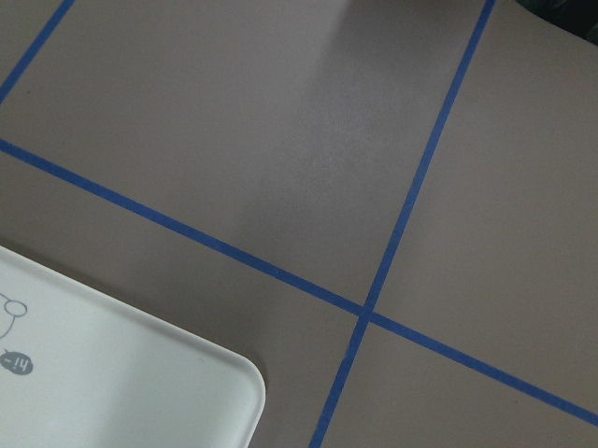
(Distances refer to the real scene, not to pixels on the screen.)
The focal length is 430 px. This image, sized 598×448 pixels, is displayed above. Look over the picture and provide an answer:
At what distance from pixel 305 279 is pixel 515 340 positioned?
0.701ft

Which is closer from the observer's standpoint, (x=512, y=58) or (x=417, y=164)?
(x=417, y=164)

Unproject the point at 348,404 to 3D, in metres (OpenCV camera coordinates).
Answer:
(0.045, 0.164, 0.387)

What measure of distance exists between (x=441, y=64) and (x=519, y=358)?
318 millimetres

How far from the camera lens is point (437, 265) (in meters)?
0.43

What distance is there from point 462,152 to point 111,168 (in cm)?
35.4

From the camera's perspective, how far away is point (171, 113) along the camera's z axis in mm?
427

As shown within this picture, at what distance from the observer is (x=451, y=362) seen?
40.7 centimetres

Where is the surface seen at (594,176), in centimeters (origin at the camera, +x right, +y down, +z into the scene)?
(32.3, -5.0, 47.0)

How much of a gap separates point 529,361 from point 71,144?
1.594 ft

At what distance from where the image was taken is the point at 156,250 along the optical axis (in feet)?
1.30

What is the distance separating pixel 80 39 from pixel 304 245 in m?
0.31

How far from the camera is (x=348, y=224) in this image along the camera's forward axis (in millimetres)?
425

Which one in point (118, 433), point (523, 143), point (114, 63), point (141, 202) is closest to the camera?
point (118, 433)

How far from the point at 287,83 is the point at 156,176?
0.540 ft

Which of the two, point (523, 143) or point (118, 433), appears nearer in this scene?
point (118, 433)

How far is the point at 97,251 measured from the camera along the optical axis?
39.0 cm

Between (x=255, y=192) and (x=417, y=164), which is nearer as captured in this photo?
(x=255, y=192)

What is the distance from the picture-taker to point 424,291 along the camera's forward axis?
1.374 ft

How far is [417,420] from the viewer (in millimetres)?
391

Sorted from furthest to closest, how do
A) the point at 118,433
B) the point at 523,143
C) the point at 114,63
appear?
the point at 523,143, the point at 114,63, the point at 118,433

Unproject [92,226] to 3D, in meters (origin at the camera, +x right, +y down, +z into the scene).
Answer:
(-0.190, 0.004, 0.394)

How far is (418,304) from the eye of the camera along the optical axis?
0.41m
